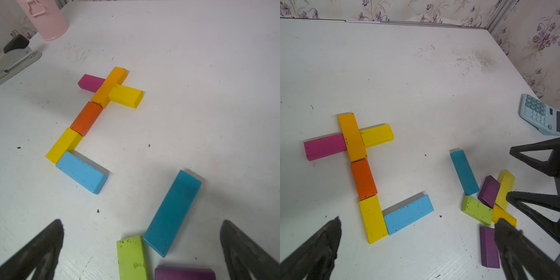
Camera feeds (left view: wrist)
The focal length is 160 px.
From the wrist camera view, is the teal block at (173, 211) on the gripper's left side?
nope
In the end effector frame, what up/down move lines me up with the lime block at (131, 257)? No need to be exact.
down: 4 inches
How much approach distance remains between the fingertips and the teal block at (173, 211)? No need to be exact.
3 inches
